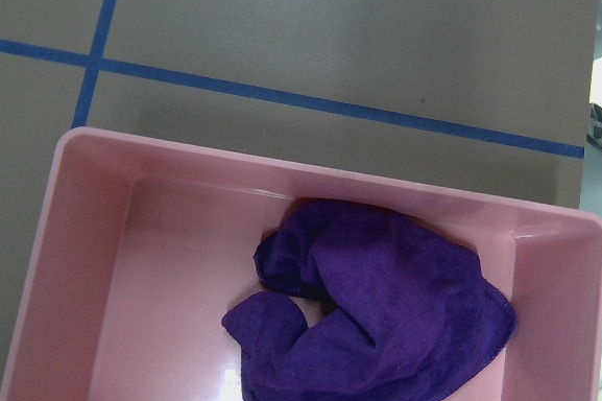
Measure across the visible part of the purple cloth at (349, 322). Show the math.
Actual span ~ 16.7 cm
Edge pixels: (260, 275), (463, 383)
Apparent span = sqrt((463 - 260)**2 + (383 - 275)**2) = 230 px
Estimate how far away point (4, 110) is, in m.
0.367
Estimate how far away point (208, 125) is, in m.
0.379
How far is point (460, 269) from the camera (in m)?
0.361
